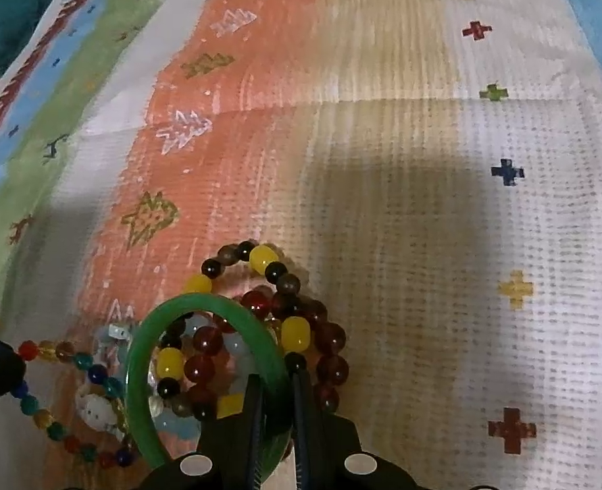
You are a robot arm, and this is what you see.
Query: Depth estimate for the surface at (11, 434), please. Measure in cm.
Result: The depth is 18.5 cm.
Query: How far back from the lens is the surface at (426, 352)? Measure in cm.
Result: Depth: 15.1 cm.
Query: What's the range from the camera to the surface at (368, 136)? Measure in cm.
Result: The surface at (368, 136) sits about 20.7 cm away.
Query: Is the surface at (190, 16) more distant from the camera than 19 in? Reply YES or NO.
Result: NO
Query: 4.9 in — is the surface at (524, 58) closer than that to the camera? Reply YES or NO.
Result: NO
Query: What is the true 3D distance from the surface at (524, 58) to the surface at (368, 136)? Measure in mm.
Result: approx 117 mm
